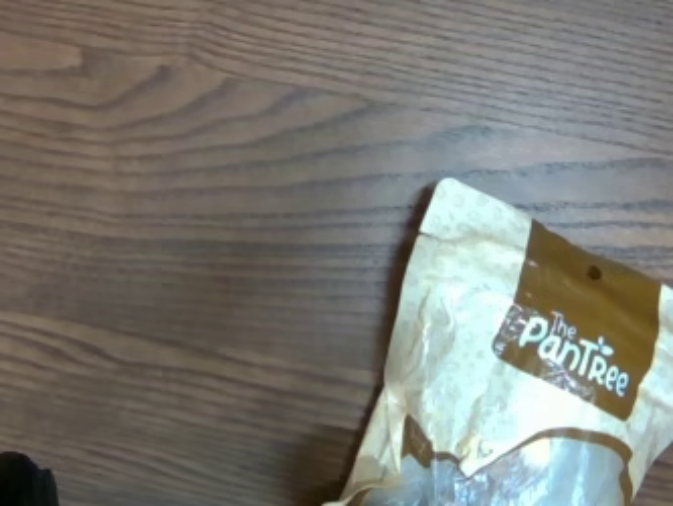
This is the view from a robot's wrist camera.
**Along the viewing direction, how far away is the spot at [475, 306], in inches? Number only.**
10.1

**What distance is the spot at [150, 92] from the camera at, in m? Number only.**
0.300

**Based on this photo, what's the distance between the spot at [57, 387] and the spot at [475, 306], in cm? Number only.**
19.1

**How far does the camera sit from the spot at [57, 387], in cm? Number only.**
30.1

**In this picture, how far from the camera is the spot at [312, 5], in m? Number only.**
0.298

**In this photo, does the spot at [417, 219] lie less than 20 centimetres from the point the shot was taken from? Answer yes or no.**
no

